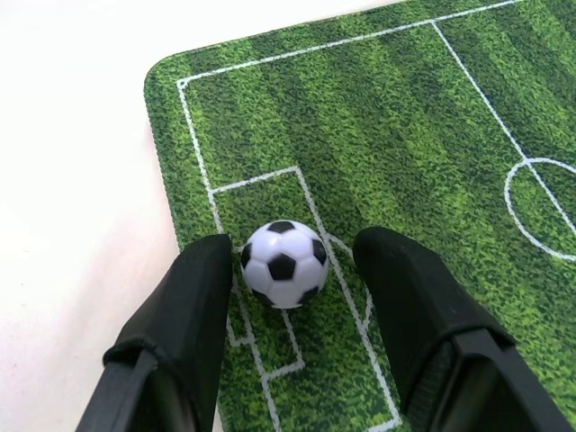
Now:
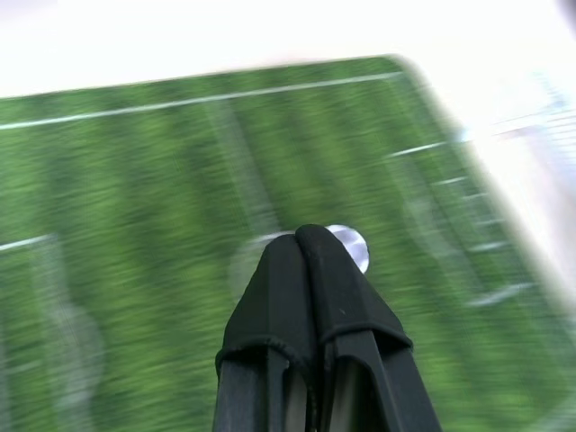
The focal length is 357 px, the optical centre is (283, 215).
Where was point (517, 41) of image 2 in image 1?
out of view
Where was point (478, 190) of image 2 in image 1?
out of view
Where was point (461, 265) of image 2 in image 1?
out of view
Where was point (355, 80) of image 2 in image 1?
out of view
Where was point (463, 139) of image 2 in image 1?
out of view
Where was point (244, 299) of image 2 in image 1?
on the gripper
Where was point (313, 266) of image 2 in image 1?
on the gripper
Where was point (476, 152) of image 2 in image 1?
out of view
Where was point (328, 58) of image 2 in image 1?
out of view
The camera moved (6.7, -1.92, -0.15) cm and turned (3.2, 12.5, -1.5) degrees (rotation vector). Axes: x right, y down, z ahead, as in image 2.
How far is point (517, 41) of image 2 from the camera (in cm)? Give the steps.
In image 1: out of view, so can't triangulate
Estimated depth ≈ 26.4 cm
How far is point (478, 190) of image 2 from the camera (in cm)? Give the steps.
In image 1: out of view, so can't triangulate
Estimated depth ≈ 18.9 cm
